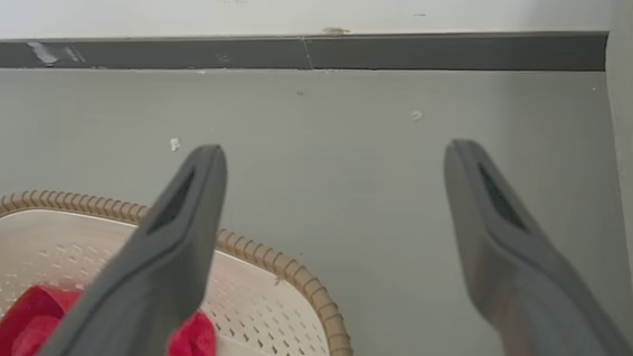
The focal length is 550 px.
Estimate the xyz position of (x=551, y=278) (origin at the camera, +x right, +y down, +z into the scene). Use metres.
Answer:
(0.032, 0.014, 0.078)

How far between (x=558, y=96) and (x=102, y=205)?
1.267ft

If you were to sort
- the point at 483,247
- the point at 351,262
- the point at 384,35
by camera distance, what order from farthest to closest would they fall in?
the point at 384,35 → the point at 351,262 → the point at 483,247

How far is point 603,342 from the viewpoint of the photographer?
0.070 m

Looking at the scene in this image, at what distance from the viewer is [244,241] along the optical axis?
11.61 inches

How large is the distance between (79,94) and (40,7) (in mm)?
106

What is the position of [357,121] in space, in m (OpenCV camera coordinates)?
(0.040, -0.054, 0.531)

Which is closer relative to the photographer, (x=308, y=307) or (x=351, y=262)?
(x=308, y=307)

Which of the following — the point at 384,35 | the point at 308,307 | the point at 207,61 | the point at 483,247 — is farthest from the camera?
the point at 207,61

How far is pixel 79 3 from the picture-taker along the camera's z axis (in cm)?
59.0

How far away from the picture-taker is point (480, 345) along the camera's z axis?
39.5cm

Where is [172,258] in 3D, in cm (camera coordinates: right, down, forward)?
(-2.1, 1.2, 8.3)

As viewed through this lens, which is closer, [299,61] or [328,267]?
[328,267]

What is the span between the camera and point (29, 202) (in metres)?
0.350

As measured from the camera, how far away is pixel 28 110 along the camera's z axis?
2.150 feet

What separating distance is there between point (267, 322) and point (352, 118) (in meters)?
0.236

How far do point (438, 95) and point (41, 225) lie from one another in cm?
35.3

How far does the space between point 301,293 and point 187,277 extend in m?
0.197

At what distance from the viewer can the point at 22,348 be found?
0.383 metres

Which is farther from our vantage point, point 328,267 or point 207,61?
point 207,61

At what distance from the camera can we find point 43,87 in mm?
676

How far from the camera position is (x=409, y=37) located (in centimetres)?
51.5

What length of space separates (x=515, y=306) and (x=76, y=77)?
68.6 centimetres
